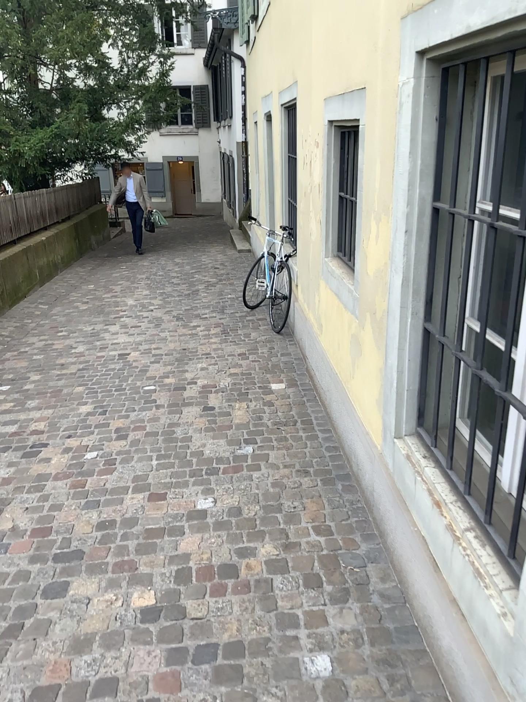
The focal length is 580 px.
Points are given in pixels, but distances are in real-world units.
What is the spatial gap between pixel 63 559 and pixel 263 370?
2315mm

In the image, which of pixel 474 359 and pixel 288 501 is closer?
pixel 474 359

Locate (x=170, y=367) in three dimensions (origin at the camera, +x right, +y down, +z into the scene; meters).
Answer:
(-0.73, 0.19, 4.62)

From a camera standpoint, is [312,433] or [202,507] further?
[312,433]

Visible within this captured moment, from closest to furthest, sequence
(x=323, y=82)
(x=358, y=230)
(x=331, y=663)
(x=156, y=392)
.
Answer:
(x=331, y=663) → (x=358, y=230) → (x=323, y=82) → (x=156, y=392)

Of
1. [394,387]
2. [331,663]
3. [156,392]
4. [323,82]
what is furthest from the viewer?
[156,392]

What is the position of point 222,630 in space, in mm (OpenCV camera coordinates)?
(-137, 986, 2004)

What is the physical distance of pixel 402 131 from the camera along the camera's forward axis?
1937 millimetres

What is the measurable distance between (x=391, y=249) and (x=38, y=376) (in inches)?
139

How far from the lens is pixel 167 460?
10.5 feet

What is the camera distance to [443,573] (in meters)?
1.73

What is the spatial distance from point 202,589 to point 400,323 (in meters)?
1.24

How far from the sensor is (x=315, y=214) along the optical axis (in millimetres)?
3912

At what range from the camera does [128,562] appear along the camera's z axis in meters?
2.39

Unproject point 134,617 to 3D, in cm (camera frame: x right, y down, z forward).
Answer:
(-46, 98, 208)

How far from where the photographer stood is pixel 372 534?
2.47 metres

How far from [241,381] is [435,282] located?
2.40 m

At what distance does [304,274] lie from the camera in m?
4.34

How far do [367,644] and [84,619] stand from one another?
988 mm

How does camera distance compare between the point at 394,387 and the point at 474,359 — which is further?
the point at 394,387

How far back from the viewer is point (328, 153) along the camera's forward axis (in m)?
3.38

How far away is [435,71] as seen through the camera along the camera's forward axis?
1849 mm

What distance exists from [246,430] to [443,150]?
2.08 m
